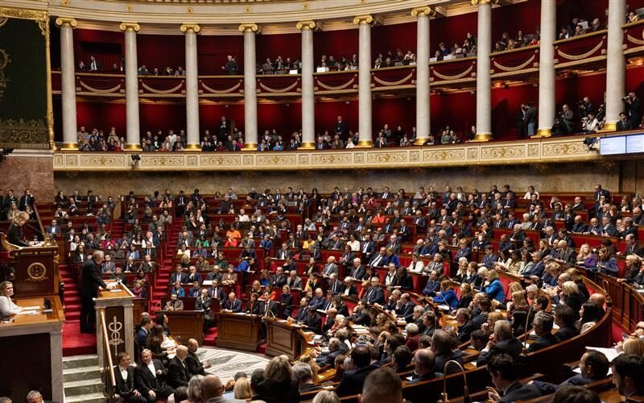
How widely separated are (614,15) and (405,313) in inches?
469

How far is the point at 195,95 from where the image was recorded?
26859mm

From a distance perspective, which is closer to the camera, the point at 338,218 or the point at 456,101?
the point at 338,218

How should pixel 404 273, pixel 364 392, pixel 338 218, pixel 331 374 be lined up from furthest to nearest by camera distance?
pixel 338 218 → pixel 404 273 → pixel 331 374 → pixel 364 392

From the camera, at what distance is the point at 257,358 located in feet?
46.8

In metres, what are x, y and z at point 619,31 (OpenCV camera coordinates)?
(8.53, -4.88, 18.11)

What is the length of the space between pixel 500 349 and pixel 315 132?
23.9 metres

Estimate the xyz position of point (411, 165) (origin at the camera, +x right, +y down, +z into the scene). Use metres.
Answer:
(3.32, -1.32, 23.33)

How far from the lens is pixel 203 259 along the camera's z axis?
57.3 feet

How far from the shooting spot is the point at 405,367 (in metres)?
6.62

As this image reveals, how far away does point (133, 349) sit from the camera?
10.4m

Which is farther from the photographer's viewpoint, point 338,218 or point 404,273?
point 338,218

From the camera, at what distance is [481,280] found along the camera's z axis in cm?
1223

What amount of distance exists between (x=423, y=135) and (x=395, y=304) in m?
12.9

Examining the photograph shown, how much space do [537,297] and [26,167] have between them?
57.6 ft

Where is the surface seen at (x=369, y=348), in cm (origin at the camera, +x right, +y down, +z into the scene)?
(49, 152, 652)

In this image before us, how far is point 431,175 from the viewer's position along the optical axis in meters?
23.6

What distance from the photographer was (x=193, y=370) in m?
9.28

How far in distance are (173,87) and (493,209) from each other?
15578 mm

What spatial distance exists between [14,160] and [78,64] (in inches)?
348

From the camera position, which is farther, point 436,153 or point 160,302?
point 436,153

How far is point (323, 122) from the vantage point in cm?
2936

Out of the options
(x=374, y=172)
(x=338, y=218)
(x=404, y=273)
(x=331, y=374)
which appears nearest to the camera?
(x=331, y=374)
